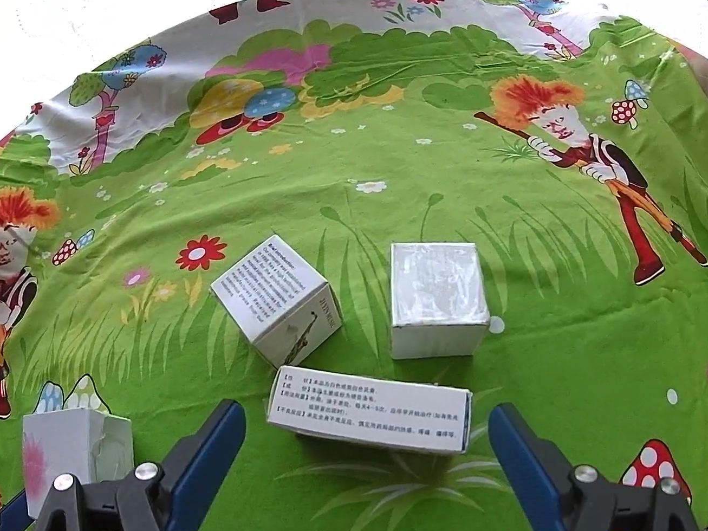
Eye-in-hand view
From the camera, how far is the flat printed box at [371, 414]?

Around 11.2cm.

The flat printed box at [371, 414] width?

Around 2.4cm.

